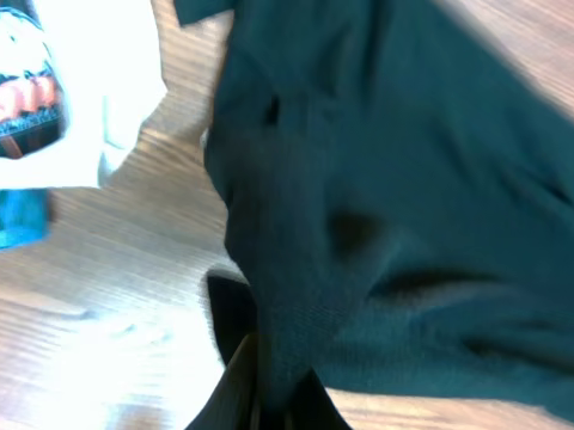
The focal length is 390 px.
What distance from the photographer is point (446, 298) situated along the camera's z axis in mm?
344

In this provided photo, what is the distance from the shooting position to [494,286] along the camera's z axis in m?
0.351

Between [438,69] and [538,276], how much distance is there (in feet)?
0.672

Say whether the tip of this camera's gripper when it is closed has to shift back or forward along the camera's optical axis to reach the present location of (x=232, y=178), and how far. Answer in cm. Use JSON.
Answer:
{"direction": "forward", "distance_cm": 20.6}

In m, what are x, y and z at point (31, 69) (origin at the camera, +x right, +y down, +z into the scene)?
(-0.137, -0.078, 0.201)

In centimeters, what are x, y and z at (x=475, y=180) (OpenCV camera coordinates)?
(16.1, -2.9, 33.8)

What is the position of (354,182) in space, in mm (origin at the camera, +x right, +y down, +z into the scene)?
(55, -27, 323)

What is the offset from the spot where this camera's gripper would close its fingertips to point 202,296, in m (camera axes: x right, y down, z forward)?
(-0.069, 0.037, 0.239)

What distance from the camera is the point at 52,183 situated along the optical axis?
0.264 m

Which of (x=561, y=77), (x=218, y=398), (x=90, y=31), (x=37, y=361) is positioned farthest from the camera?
(x=561, y=77)

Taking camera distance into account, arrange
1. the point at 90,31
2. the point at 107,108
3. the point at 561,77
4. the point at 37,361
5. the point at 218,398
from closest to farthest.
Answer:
the point at 218,398 → the point at 90,31 → the point at 107,108 → the point at 37,361 → the point at 561,77

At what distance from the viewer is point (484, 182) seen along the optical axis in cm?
33.9

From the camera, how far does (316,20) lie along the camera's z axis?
0.987 ft

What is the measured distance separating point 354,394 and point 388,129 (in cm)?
24.9

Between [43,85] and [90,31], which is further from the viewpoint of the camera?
[90,31]

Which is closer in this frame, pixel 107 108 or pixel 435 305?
pixel 107 108

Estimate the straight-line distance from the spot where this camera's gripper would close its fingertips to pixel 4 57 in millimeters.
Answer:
209

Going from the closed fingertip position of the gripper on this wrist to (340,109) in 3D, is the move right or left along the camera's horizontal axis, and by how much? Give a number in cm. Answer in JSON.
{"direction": "right", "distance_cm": 4.7}

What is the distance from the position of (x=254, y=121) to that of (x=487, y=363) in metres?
0.308

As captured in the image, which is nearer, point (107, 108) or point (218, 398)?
point (218, 398)

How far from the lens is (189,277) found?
0.329m

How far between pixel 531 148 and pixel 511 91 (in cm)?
5.3

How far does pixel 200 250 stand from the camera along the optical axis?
0.326 metres

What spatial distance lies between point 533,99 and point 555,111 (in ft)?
0.088

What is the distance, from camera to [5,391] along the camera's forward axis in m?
0.320

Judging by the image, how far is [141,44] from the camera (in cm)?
26.3
